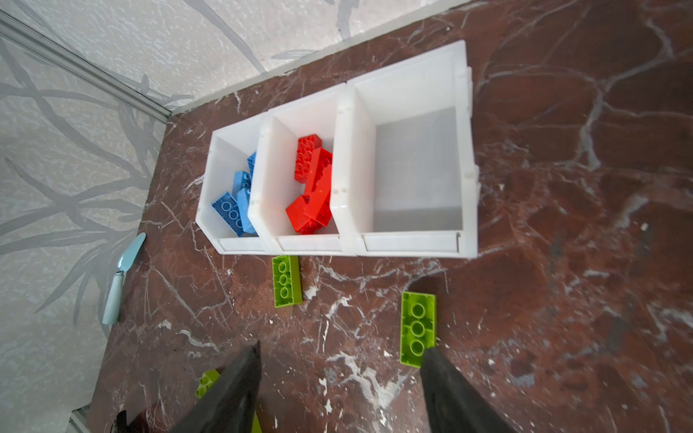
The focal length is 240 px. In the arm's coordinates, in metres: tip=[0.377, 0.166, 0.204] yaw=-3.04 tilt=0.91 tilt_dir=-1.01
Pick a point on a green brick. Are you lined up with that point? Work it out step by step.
Green brick: pixel (417, 337)
Going straight down, the gripper lands at: (423, 323)
Offset right in the picture ≈ -0.008 m
Offset up in the picture ≈ -0.013 m
Picture right, in the arm's axes = (cos(yaw), sin(yaw)) = (cos(-3.04), sin(-3.04)) = (-0.995, -0.101)
Picture up, in the arm's axes = (-sin(yaw), cos(yaw)) = (0.101, -0.995)
Move = offset right × picture right + offset up × picture up = -0.008 × (-0.995, -0.101) + (-0.013) × (0.101, -0.995) = (0.007, 0.014) m
Goal = tip + move = (0.377, 0.166) + (0.007, 0.014) = (0.384, 0.180) m
Length of the move = √(0.007² + 0.014²) = 0.016 m
Lined up (within 0.02 m)? 0.016 < 0.02, so yes
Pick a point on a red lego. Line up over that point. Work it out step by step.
Red lego: pixel (309, 141)
Going straight down, the gripper lands at: (423, 323)
Offset right in the picture ≈ -0.134 m
Offset up in the picture ≈ 0.231 m
Picture right, in the arm's axes = (cos(yaw), sin(yaw)) = (cos(-3.04), sin(-3.04)) = (-0.995, -0.101)
Picture up, in the arm's axes = (-sin(yaw), cos(yaw)) = (0.101, -0.995)
Move = offset right × picture right + offset up × picture up = -0.134 × (-0.995, -0.101) + 0.231 × (0.101, -0.995) = (0.157, -0.216) m
Goal = tip + move = (0.377, 0.166) + (0.157, -0.216) = (0.534, -0.050) m
Length of the move = √(0.157² + (-0.216)²) = 0.267 m
Lined up already (within 0.02 m)? 0.267 ≥ 0.02, so no
